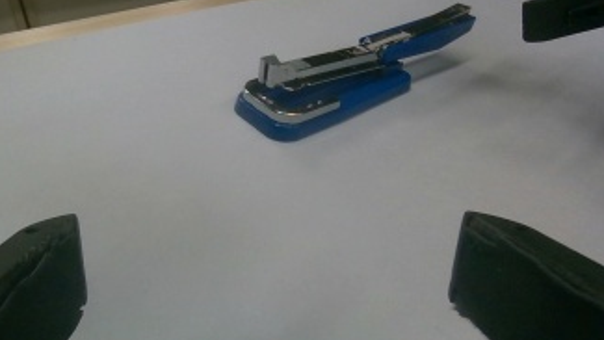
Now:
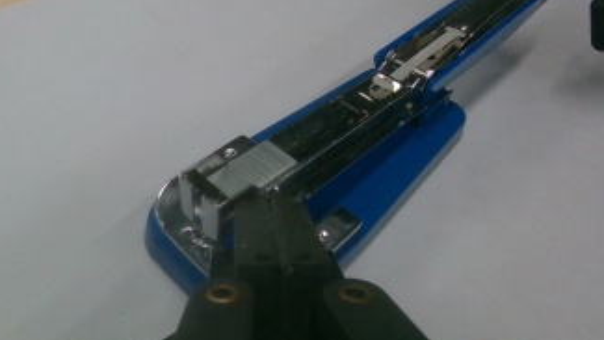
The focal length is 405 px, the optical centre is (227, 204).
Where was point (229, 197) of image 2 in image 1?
[280, 70]
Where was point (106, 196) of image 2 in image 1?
[215, 94]
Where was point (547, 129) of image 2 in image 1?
[465, 94]
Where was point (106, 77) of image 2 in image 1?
[213, 53]
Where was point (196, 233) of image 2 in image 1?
[262, 93]
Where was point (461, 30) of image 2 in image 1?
[410, 34]
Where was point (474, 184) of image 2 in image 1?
[410, 108]
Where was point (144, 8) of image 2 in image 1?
[234, 25]
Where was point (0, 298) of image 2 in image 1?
[167, 119]
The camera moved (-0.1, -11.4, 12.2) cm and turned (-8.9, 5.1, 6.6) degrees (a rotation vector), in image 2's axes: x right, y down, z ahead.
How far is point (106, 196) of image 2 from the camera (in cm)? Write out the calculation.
Same point in image 1: (215, 94)
Lens distortion: small
With the camera's turn undone = (215, 94) rotated by (8.9, -5.1, -6.6) degrees = (160, 26)
Shift in y = 26 - 196 = -170 px
Pixels from centre = 26 - 204 = -178 px
Depth = (focal length · move down - pixels from centre · move ahead) / shift = (405 · (-11.4) - (-178) · 12.2) / (-170) = (-4617 - (-2171.6)) / (-170) = -2445.4 / (-170) = 14.4 cm
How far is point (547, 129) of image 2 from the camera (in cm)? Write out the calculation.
Same point in image 1: (465, 94)
Lens distortion: small
With the camera's turn undone = (465, 94) rotated by (8.9, -5.1, -6.6) degrees = (414, 4)
Shift in x = 414 - 547 = -133 px
Pixels from centre = 414 - 227 = 187 px
Depth = (focal length · move right - pixels from centre · move ahead) / shift = (405 · (-0.1) - 187 · 12.2) / (-133) = (-40.5 - 2281.4) / (-133) = -2321.9 / (-133) = 17.5 cm
